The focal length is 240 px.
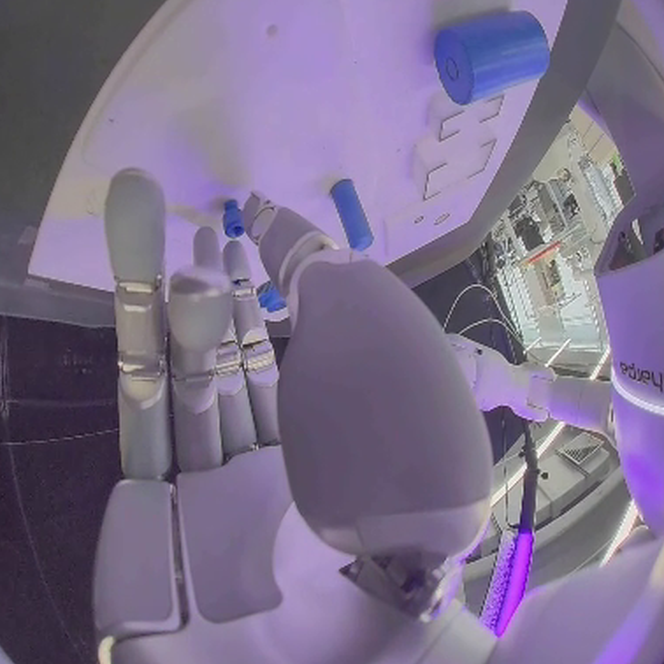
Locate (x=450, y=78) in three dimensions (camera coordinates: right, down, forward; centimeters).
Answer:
(6.8, -10.5, 8.9)

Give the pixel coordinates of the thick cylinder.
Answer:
[492, 53]

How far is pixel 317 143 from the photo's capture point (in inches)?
4.85

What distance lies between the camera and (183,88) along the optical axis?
0.208ft

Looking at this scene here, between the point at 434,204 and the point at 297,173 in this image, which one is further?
the point at 434,204

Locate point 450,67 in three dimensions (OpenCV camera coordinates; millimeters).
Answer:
(66, -106, 84)

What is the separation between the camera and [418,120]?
13.3 cm

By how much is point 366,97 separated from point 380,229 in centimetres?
15.6

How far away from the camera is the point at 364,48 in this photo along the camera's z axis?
0.257 feet

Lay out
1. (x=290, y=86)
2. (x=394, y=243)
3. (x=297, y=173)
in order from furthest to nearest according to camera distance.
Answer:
(x=394, y=243)
(x=297, y=173)
(x=290, y=86)

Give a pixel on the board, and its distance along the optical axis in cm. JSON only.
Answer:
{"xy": [290, 41], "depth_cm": 6.7}

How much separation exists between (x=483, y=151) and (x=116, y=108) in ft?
0.806

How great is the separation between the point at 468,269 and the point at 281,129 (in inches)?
33.85

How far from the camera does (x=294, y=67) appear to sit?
7.8cm

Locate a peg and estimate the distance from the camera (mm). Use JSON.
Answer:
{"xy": [352, 215], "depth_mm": 144}

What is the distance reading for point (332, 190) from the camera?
0.501 feet

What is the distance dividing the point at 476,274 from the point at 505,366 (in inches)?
15.90

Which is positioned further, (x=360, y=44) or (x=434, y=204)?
(x=434, y=204)

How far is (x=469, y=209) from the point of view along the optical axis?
323 millimetres

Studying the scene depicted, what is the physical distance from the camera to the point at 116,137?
0.062 metres
